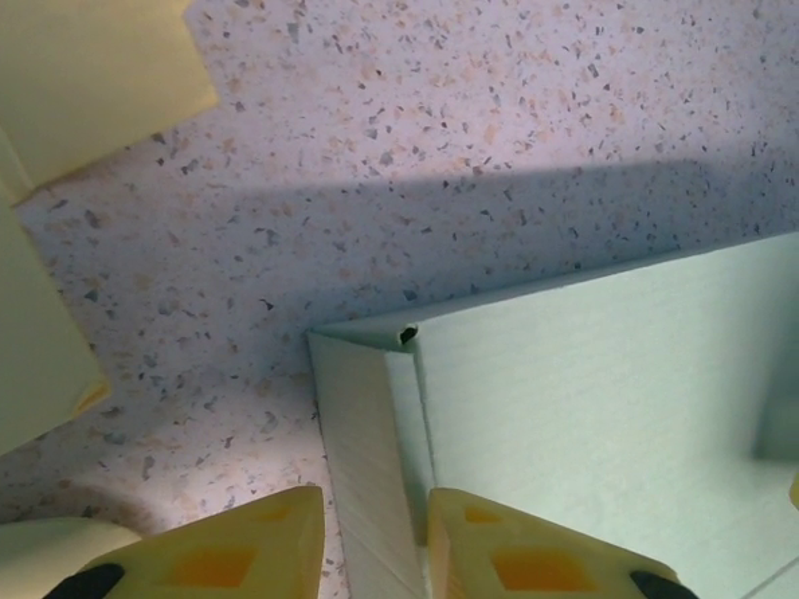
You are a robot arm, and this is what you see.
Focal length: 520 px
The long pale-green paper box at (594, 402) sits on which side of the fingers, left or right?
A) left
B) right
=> B
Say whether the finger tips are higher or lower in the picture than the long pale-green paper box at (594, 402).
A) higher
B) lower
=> B
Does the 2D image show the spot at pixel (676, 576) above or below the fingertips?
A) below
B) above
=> A
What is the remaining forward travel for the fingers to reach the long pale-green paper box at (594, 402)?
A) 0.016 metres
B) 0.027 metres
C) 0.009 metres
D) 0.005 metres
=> B
